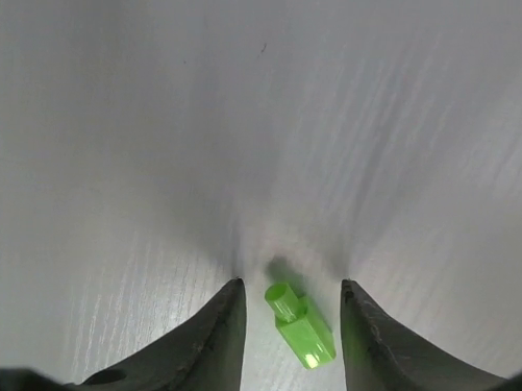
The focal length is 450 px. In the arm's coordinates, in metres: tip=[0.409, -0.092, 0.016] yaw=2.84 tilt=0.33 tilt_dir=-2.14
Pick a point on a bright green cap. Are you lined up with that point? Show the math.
Bright green cap: at (301, 328)
Going straight down, the gripper lands at: (292, 288)
Gap right in the image: about 0.002 m
Gap up in the image: about -0.011 m
Image right, in the arm's axes = (cos(yaw), sin(yaw)) = (cos(2.84), sin(2.84)) = (-0.955, 0.297)
Image up, in the arm's axes = (-sin(yaw), cos(yaw)) = (-0.297, -0.955)
Move = gap right * image right + gap up * image up = 0.002 * (-0.955, 0.297) + (-0.011) * (-0.297, -0.955) = (0.001, 0.011) m
New position = tip + move = (0.409, -0.092) + (0.001, 0.011) = (0.410, -0.081) m
Length of the move = sqrt(0.001^2 + 0.011^2) = 0.011 m
Lined up (within 0.02 m)? 0.011 < 0.02, so yes
